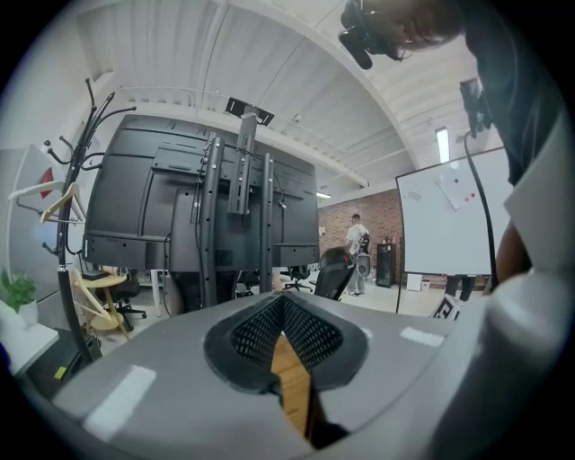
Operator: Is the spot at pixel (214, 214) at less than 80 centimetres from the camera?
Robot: Yes.
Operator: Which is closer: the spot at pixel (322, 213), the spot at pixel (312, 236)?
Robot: The spot at pixel (312, 236).
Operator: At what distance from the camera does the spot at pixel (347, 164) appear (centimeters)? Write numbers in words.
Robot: Two hundred eighty-eight centimetres.
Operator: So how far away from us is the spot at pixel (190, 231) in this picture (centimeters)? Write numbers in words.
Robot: Forty-two centimetres.
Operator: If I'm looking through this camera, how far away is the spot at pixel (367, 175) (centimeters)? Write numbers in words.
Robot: Three hundred twenty-six centimetres.
